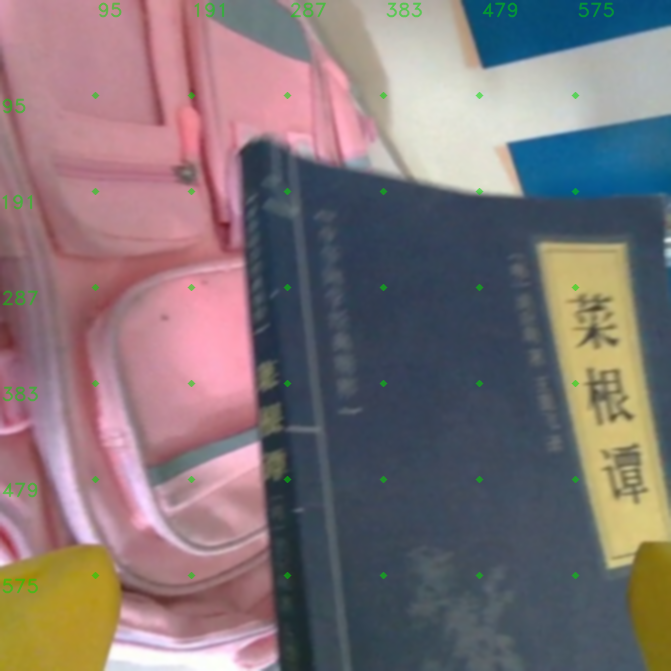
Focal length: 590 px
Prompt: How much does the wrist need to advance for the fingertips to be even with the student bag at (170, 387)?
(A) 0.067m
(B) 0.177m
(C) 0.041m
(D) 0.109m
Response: B

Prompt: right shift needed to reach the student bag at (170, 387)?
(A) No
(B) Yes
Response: A

